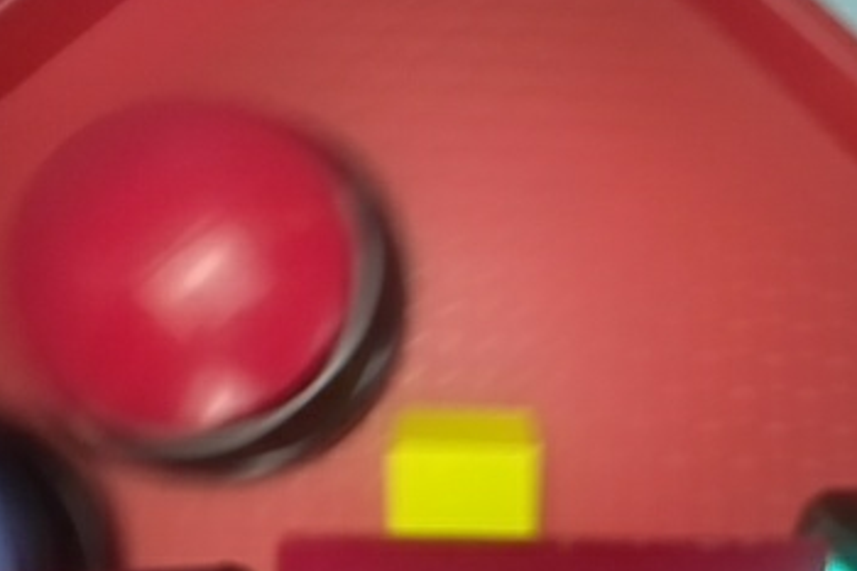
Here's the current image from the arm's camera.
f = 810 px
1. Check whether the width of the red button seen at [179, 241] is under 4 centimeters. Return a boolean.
False
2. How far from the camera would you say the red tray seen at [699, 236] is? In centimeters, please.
20.5 centimeters
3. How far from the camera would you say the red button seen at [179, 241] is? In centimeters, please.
15.6 centimeters
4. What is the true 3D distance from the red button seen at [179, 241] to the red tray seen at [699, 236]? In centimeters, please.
12.1 centimeters
